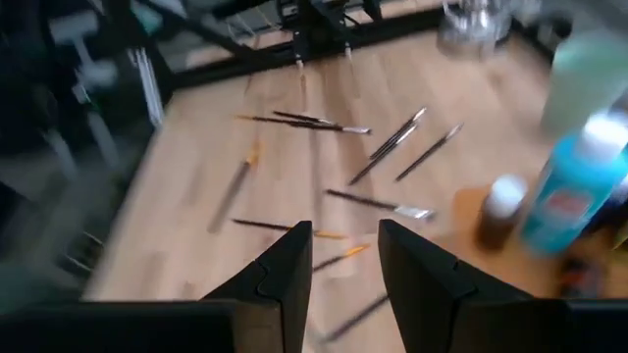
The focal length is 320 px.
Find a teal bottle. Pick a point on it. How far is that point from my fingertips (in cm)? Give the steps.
Where the fingertips would meet: at (352, 230), depth ≈ 10.9 cm
Teal bottle: at (585, 170), depth ≈ 23.6 cm
Ahead = object depth - fingertip depth = 23.6 - 10.9 = 12.7 cm
Right of the fingertips ≈ 18.7 cm
Down from the fingertips ≈ -2.3 cm
Distance = √(ahead² + right² + down²) = √(12.7² + 18.7² + (-2.3)²) = 22.7 cm
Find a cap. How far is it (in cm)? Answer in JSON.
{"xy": [508, 187], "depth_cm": 28.2}
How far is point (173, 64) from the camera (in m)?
0.78
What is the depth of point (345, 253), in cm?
38.6
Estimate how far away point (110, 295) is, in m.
0.42
